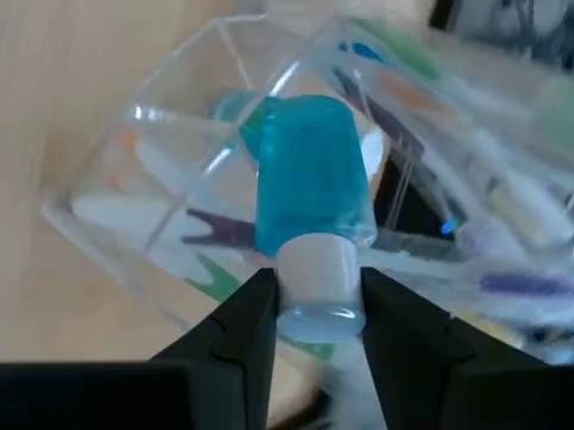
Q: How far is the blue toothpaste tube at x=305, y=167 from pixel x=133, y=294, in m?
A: About 0.153 meters
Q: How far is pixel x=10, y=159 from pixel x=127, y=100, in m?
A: About 0.054 meters
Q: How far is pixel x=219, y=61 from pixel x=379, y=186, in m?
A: About 0.209 meters
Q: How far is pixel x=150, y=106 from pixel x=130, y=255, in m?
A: About 0.079 meters
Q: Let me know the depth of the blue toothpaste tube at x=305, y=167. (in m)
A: About 0.107 meters
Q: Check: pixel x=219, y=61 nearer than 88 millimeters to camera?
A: No
